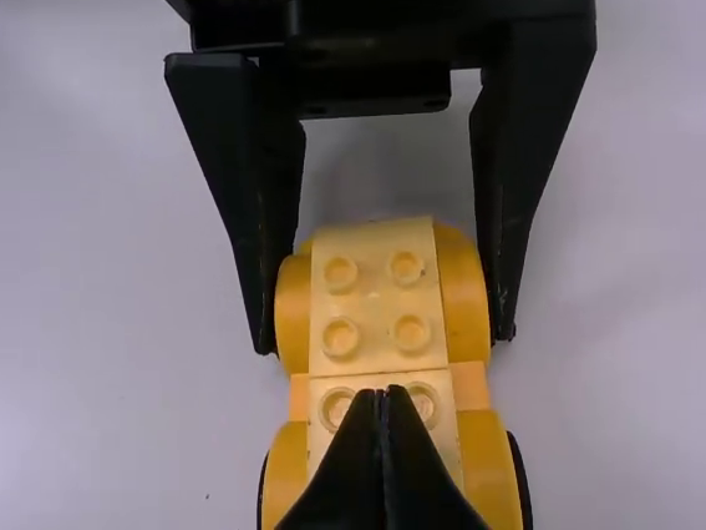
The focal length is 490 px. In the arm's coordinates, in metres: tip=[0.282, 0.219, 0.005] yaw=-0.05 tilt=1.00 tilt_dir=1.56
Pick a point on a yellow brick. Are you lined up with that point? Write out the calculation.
Yellow brick: pixel (380, 332)
Spot straight below the gripper: (397, 449)
Gap right in the image ≈ -0.002 m
Gap up in the image ≈ 0.022 m
Image right, in the arm's axes = (cos(yaw), sin(yaw)) = (cos(-0.05), sin(-0.05)) = (0.999, -0.050)
Image up, in the arm's axes = (-sin(yaw), cos(yaw)) = (0.050, 0.999)
Move = gap right · image right + gap up · image up = -0.002 · (0.999, -0.050) + 0.022 · (0.050, 0.999) = (-0.001, 0.022) m
New position = tip + move = (0.282, 0.219) + (-0.001, 0.022) = (0.281, 0.241) m
Length of the move = √((-0.001)² + 0.022²) = 0.022 m
Lined up (within 0.02 m)? 0.022 ≥ 0.02, so no
